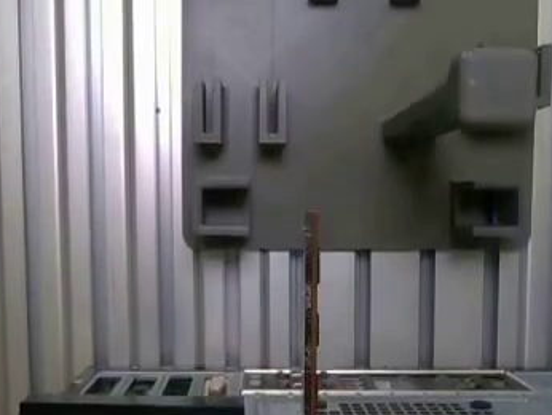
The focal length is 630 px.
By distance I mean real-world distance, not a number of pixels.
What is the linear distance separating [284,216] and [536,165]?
15.5 cm

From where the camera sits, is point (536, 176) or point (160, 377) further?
point (536, 176)

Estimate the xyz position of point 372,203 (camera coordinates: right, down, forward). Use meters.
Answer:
(0.056, -0.002, 0.375)

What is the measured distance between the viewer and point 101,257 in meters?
0.372

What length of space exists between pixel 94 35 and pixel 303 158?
141 millimetres

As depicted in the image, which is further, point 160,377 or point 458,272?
point 458,272

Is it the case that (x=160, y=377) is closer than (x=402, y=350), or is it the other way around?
(x=160, y=377)

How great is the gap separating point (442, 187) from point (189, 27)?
174 millimetres

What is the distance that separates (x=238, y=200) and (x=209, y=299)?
64 mm

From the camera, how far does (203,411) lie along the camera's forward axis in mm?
240

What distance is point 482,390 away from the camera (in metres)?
0.335

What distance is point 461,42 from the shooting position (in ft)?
1.234

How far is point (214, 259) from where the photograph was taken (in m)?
0.375

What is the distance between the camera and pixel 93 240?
37.2 centimetres

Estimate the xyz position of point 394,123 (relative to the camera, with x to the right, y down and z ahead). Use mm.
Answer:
(63, -44, 345)

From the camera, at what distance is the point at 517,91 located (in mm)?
237

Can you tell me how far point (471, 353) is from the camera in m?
0.383
